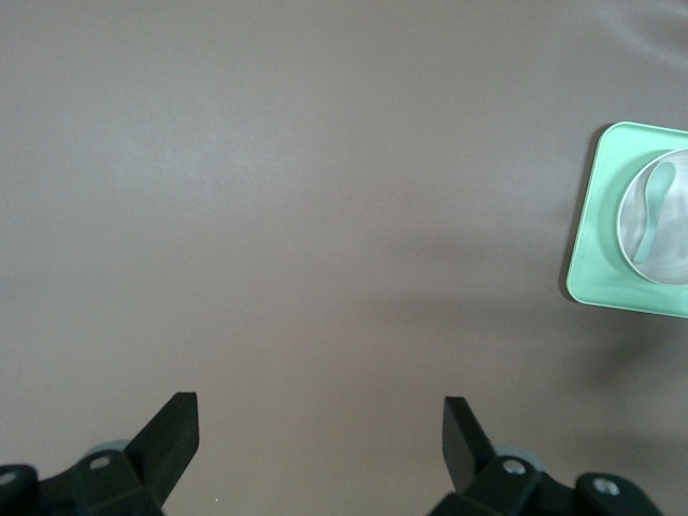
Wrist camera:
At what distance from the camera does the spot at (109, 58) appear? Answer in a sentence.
Along the camera's viewing axis, the spot at (109, 58) is 55.9 centimeters out.
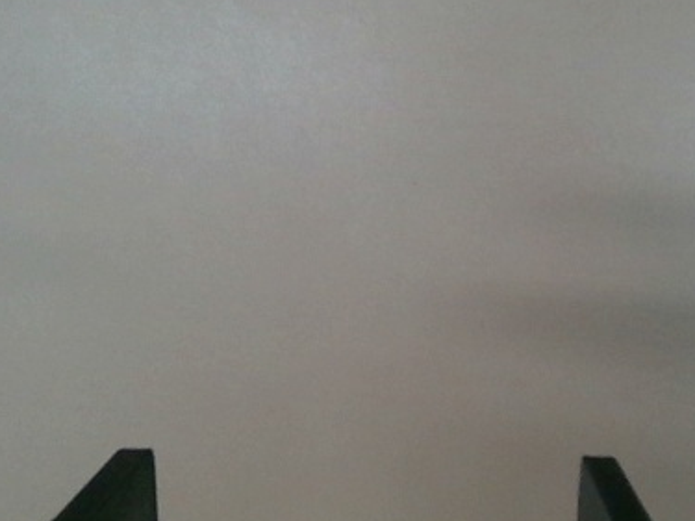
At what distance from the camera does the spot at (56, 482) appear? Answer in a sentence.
Along the camera's viewing axis, the spot at (56, 482) is 66.0 centimeters out.
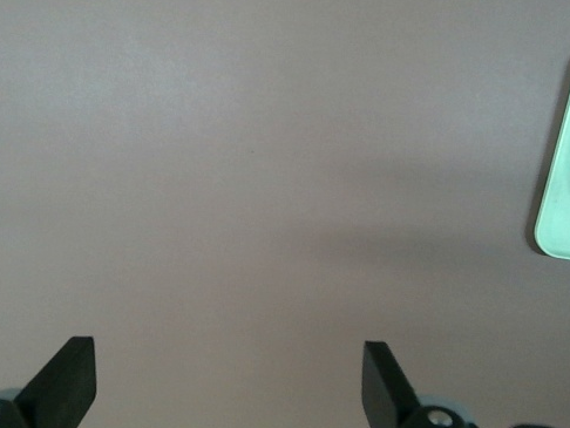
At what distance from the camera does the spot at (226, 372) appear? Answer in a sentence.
Along the camera's viewing axis, the spot at (226, 372) is 63.0 centimeters out.
